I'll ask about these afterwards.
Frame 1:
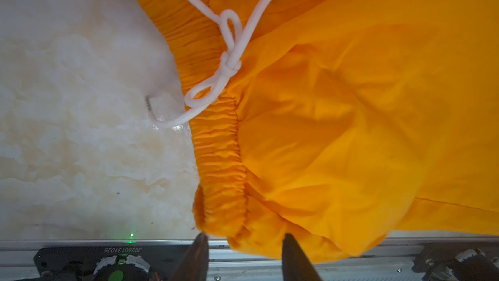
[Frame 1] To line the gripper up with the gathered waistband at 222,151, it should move 16 mm to the left and 4 mm up.
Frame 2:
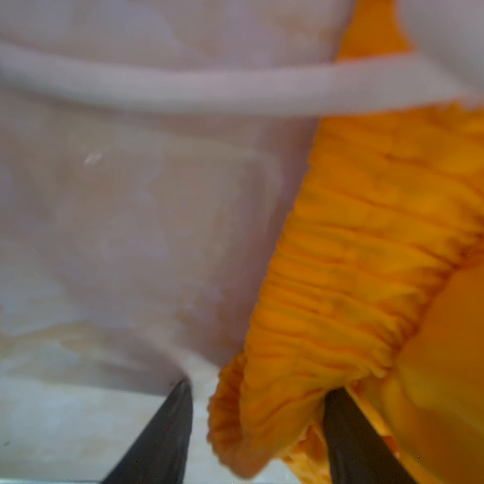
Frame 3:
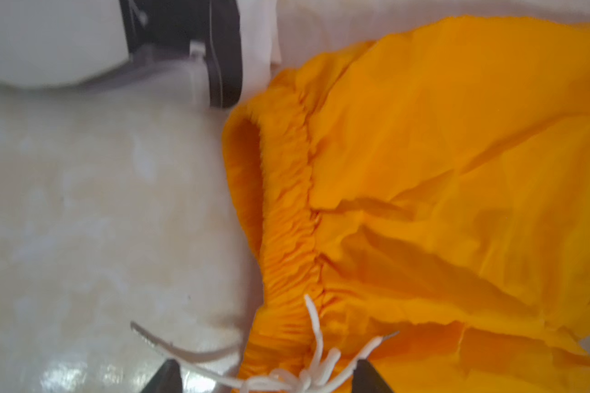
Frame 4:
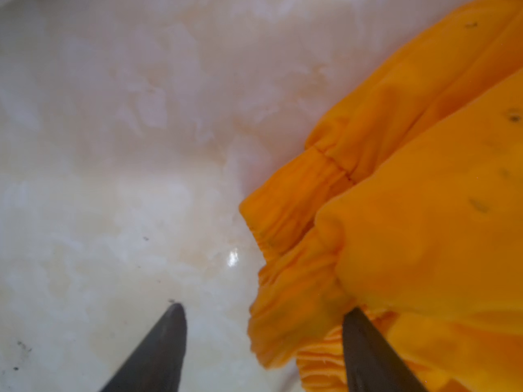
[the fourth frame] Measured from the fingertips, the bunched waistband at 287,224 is 35 mm away.
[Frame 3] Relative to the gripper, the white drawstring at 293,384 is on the right.
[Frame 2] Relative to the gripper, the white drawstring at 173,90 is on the left.
